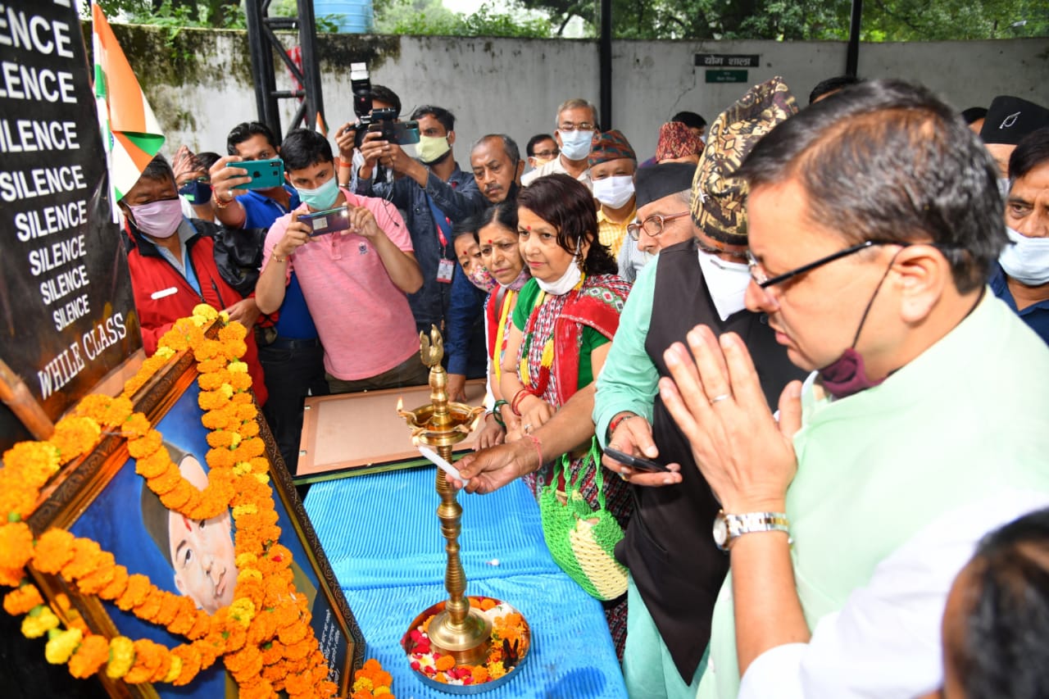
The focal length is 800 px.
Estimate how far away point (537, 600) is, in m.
1.406
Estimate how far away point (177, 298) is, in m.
2.011
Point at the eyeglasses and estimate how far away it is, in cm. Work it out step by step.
Pixel: (810, 265)
Edge pixels: (751, 276), (905, 242)
Size in pixels = √((905 - 751)² + (276 - 242)²) = 158 px
Real size ≈ 15.6 cm
Distance from the camera = focal length · real size / size in pixels = 800 · 15.6 / 158 = 79.0 cm
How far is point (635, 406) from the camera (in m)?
1.203
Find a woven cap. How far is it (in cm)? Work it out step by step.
Pixel: (730, 156)
Edge pixels: (705, 232), (776, 77)
Size in pixels = √((776 - 705)² + (232 - 77)²) = 170 px
Real size ≈ 22.8 cm
Distance from the camera = focal length · real size / size in pixels = 800 · 22.8 / 170 = 107.3 cm
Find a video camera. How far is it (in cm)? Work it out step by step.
Pixel: (377, 115)
Edge pixels: (349, 64), (401, 145)
Size in pixels = √((401 - 349)² + (145 - 64)²) = 96 px
Real size ≈ 30.1 cm
Distance from the camera = focal length · real size / size in pixels = 800 · 30.1 / 96 = 250.8 cm
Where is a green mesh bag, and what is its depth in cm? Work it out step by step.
Pixel: (583, 532)
Edge pixels: (560, 459), (604, 599)
Size in pixels = √((604 - 560)² + (599 - 459)²) = 147 px
Real size ≈ 25.4 cm
Distance from the camera = focal length · real size / size in pixels = 800 · 25.4 / 147 = 138.2 cm
